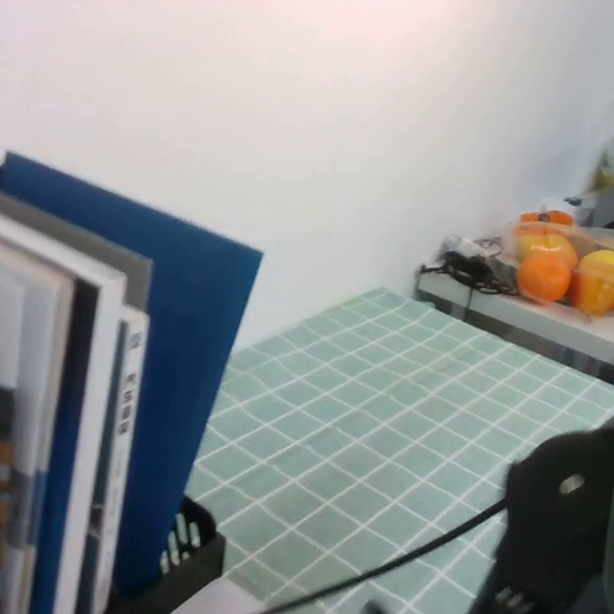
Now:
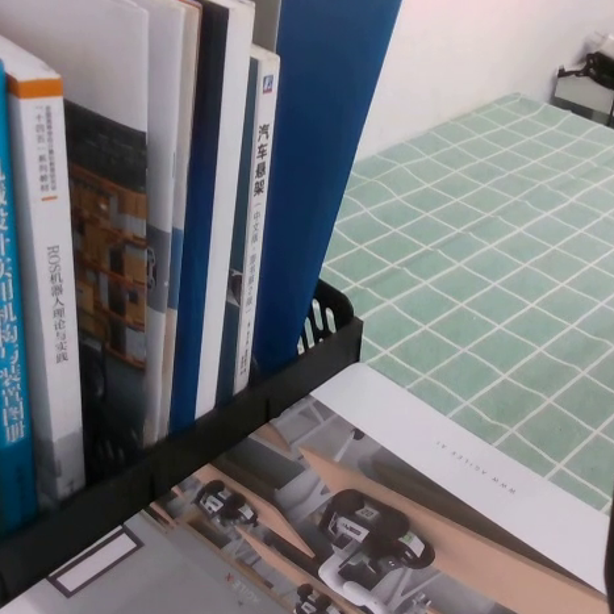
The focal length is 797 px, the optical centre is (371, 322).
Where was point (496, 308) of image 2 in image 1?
[360, 506]
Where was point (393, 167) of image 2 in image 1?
[266, 360]
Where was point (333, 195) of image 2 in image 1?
[199, 417]
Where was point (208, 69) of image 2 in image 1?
[79, 332]
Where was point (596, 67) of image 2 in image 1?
[454, 264]
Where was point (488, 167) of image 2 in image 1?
[356, 360]
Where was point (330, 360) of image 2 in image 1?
[192, 580]
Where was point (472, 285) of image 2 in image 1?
[338, 483]
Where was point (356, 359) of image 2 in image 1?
[219, 574]
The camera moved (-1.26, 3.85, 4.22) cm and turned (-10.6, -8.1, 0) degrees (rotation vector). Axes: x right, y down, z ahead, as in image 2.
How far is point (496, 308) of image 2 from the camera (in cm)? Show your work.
Same point in image 1: (360, 506)
Lens distortion: small
Without the rotation = (360, 506) rotated by (10.6, 8.1, 0) degrees = (472, 356)
Shift in y = 356 − 308 = 48 px
Pixels from centre = 356 − 322 = 34 px
Depth = (focal length × move down − pixels from centre × move ahead) / shift = (797 × 3.85 − 34 × 4.22) / 48 = (3068.45 − 143.48) / 48 = 2924.97 / 48 = 60.9 cm
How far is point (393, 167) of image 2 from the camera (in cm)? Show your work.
Same point in image 1: (266, 360)
Lens distortion: small
Without the rotation = (266, 360) rotated by (10.6, 8.1, 0) degrees = (379, 212)
Shift in y = 212 − 167 = 45 px
Pixels from centre = 212 − 322 = -110 px
Depth = (focal length × move down − pixels from centre × move ahead) / shift = (797 × 3.85 − (-110) × 4.22) / 45 = (3068.45 − (-464.2)) / 45 = 3532.65 / 45 = 78.5 cm
